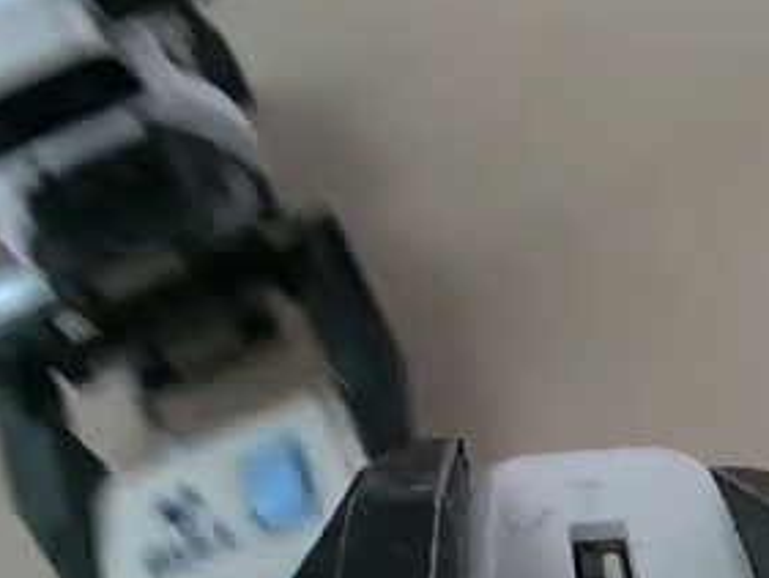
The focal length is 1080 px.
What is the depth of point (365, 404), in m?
0.23
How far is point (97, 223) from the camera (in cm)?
22.5
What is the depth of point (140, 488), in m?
0.22
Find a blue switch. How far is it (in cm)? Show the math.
Position in the image: (280, 491)
Opposite edges: (244, 494), (309, 474)
Apparent size = √((309 - 244)² + (494 - 474)²) = 68 px
Physical size ≈ 1.4 cm
Distance from the camera = focal length × physical size / apparent size = 1080 × 1.4 / 68 = 22.2 cm
